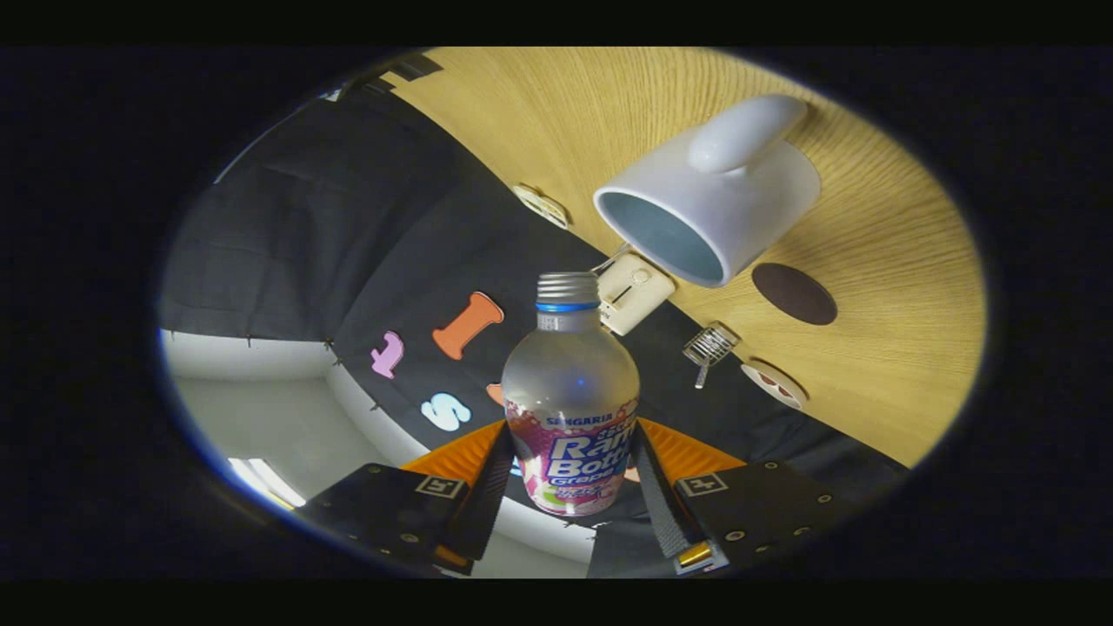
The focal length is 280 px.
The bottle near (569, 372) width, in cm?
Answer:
5.5
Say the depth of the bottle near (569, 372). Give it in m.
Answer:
0.104
